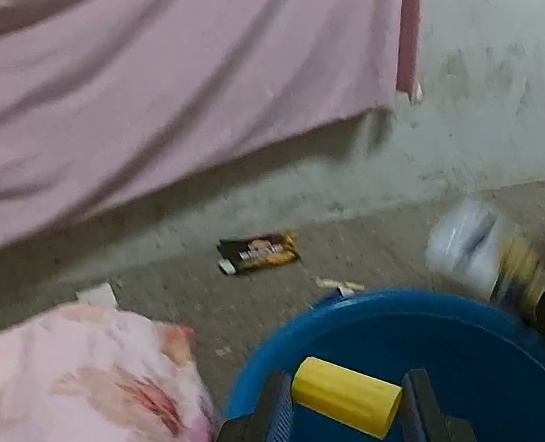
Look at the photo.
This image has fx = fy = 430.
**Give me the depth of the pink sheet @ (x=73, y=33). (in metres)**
0.78 metres.

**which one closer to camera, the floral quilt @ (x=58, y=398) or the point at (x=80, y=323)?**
The floral quilt @ (x=58, y=398).

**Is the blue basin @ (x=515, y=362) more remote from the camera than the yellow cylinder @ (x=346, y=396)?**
Yep.

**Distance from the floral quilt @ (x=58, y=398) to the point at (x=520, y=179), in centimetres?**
189 centimetres.

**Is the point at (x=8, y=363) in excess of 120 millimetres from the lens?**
Yep.

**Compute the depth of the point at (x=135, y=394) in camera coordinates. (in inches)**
10 inches.

